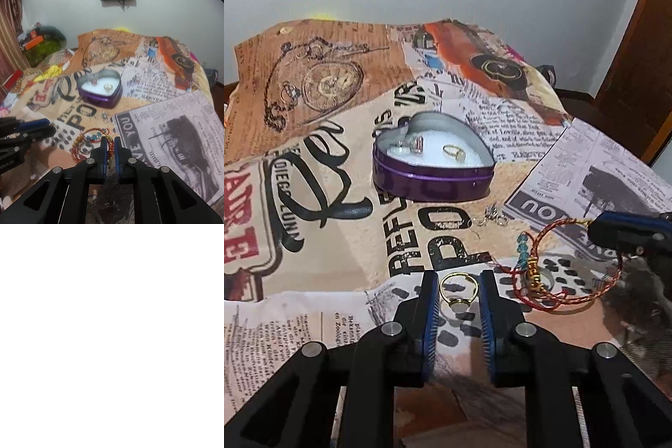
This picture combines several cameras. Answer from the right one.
Input: Jaw opening for the purple heart-shaped tin at (432, 185), in m? Leave out the unit.
Output: 0.100
Input: Camera-to-purple heart-shaped tin at (432, 185) range, in m? Leave out the unit.
Output: 0.203
